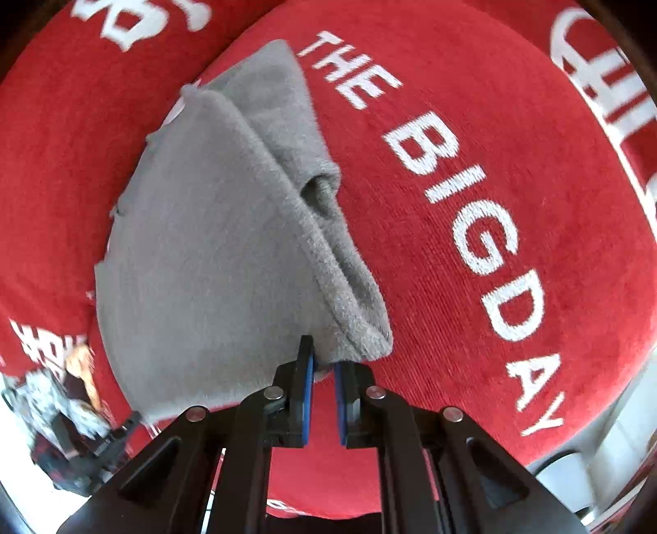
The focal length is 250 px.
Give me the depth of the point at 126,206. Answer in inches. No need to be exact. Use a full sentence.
From the lens, the point at 126,206 is about 9 in away.

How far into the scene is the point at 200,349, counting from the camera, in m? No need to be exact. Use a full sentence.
Seen from the camera, the point at 200,349 lies at a depth of 0.16 m.

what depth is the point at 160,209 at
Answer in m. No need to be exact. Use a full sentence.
Looking through the camera, the point at 160,209 is about 0.18 m away.

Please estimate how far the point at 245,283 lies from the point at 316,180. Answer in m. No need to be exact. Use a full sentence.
The direct distance between the point at 245,283 and the point at 316,180 works out to 0.07 m.

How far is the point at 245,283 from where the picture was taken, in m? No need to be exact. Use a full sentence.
The camera sees the point at 245,283 at a depth of 0.13 m.

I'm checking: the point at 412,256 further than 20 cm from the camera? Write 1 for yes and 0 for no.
0

